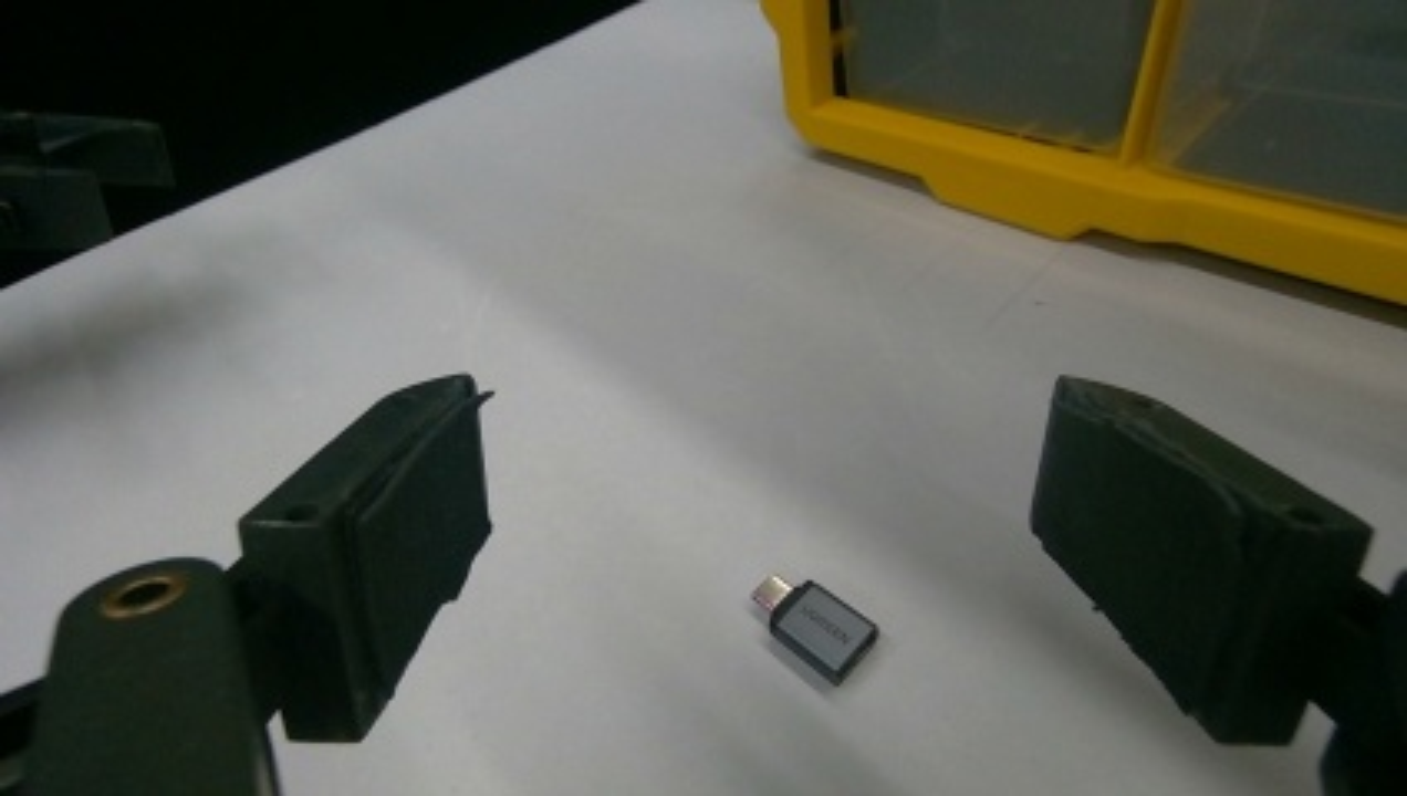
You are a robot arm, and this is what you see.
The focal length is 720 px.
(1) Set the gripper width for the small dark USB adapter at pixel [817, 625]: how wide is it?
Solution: 15 millimeters
